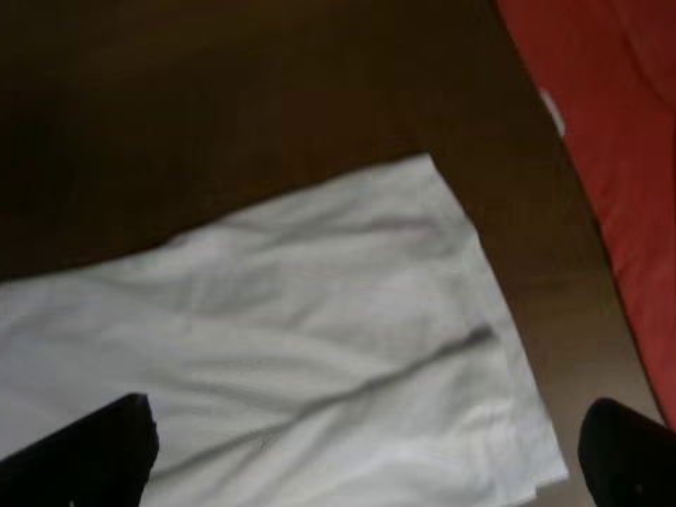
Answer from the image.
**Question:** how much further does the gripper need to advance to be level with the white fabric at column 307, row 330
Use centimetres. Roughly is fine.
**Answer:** 24 centimetres more.

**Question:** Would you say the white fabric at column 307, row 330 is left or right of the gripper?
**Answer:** Hmm, left.

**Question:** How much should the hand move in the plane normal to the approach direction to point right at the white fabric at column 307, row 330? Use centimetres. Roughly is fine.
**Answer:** It's 5 centimetres left and 14 centimetres down in the gripper's frame.

